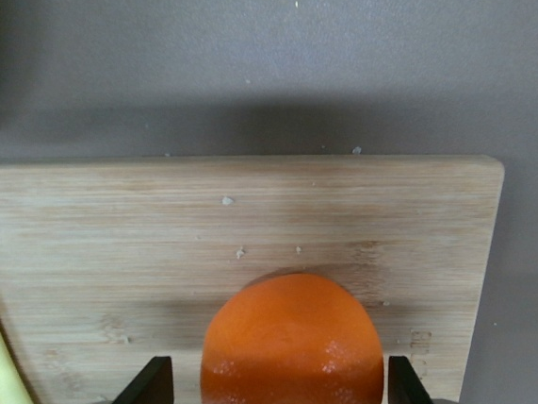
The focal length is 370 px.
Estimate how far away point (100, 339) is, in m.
0.182
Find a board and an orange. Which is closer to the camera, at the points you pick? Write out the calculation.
Board: pixel (124, 252), depth ~ 16.3 cm
Orange: pixel (292, 363), depth ~ 12.3 cm
Comparison: 12.3 < 16.3
Closer to the camera: orange
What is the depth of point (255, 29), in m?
0.142
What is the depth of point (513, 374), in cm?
20.8
